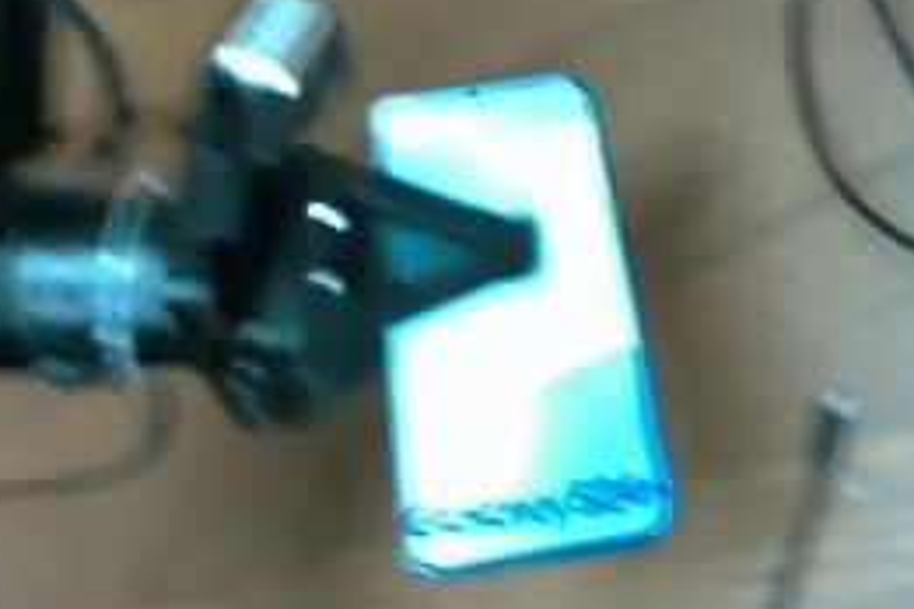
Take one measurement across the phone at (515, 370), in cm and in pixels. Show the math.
Real span ≈ 15.4 cm
Edges: (474, 84), (542, 558)
Span in pixels = √((542 − 474)² + (558 − 84)²) = 479 px
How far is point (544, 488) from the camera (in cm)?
32.2
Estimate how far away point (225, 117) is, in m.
0.33
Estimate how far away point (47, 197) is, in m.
0.33
